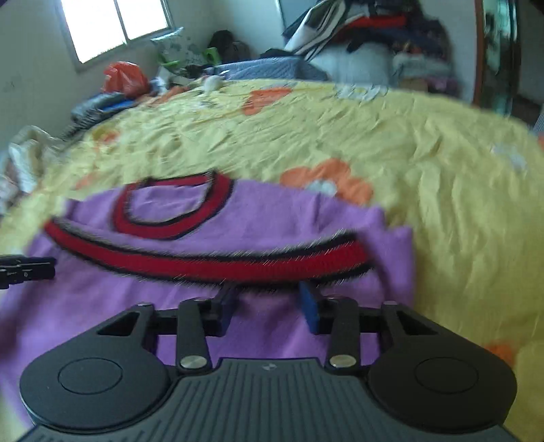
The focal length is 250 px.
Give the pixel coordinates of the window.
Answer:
[112, 24]

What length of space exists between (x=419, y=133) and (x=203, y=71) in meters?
0.985

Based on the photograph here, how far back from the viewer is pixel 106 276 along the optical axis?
202 mm

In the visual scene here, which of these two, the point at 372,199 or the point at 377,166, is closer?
the point at 372,199

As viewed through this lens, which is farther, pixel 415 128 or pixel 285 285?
pixel 415 128

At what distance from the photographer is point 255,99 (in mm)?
472

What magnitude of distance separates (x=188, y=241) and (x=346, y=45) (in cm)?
175.9

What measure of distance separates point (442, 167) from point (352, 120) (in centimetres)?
15.5

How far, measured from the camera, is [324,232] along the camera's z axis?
19.5cm

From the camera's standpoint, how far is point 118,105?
98.0 centimetres

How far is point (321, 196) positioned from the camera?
0.219 metres

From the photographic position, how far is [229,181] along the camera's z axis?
0.268 m

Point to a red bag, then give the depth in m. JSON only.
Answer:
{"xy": [122, 77], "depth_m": 1.154}

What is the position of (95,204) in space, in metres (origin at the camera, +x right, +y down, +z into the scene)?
(-0.257, -0.038, 0.311)

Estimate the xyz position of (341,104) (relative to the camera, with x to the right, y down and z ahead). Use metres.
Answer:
(0.119, -0.208, 0.377)

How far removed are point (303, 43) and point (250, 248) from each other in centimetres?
179.2

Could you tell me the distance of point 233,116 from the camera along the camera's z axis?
1.409 ft

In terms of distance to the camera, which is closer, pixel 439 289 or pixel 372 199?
pixel 439 289

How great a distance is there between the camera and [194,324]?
0.251 feet
